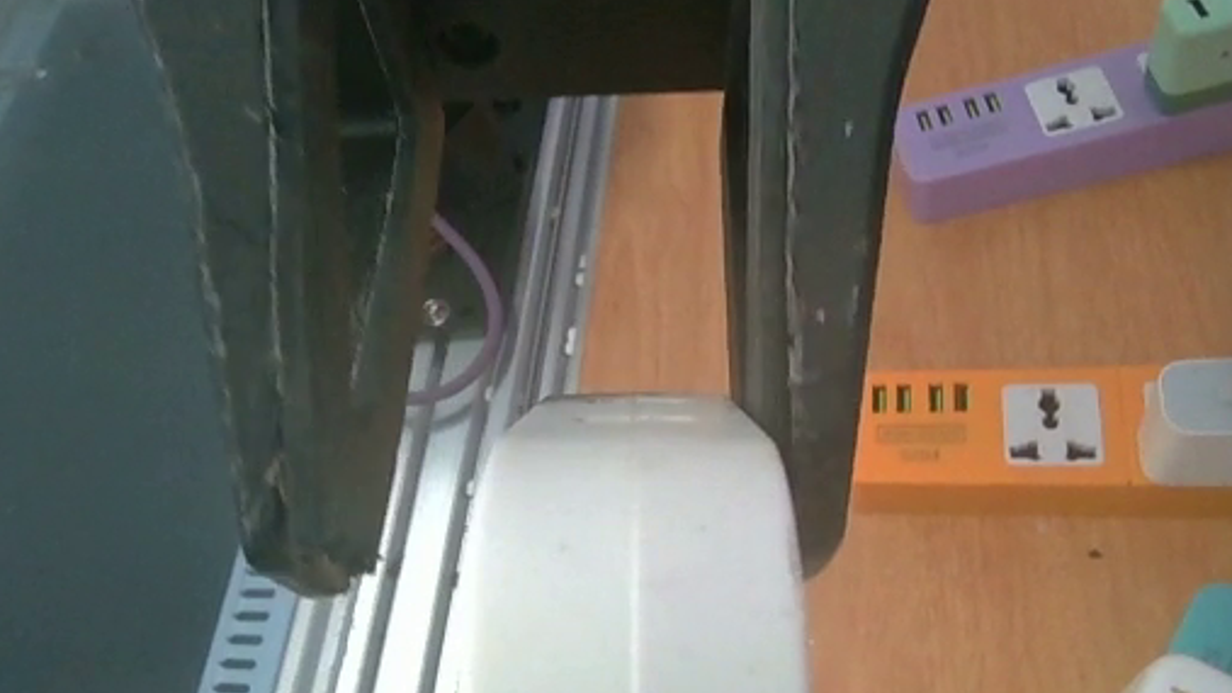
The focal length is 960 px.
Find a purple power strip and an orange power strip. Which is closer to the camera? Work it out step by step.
Purple power strip: at (987, 147), depth ≈ 42.7 cm
Orange power strip: at (1036, 438), depth ≈ 35.5 cm
Depths: 35.5 < 42.7
Closer: orange power strip
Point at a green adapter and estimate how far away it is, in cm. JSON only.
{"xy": [1218, 30], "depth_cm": 37.0}
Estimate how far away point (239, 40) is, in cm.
7.0
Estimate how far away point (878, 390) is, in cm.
38.4
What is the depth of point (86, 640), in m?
0.467
